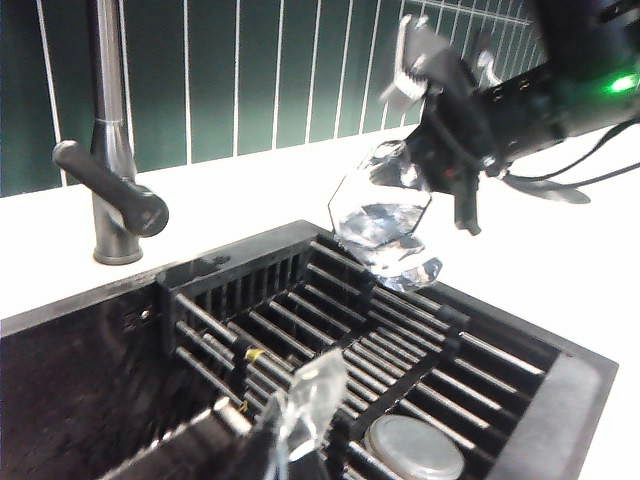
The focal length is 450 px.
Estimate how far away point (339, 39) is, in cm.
73.3
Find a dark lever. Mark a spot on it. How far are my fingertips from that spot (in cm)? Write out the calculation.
Where the fingertips would meet: at (284, 423), depth ≈ 9.5 cm
Dark lever: at (143, 210), depth ≈ 39.7 cm
Ahead = object depth - fingertip depth = 39.7 - 9.5 = 30.2 cm
Right of the fingertips ≈ -15.2 cm
Down from the fingertips ≈ -6.5 cm
Distance = sqrt(ahead^2 + right^2 + down^2) = sqrt(30.2^2 + (-15.2)^2 + (-6.5)^2) = 34.4 cm
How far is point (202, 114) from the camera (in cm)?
58.4
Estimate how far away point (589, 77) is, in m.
0.29
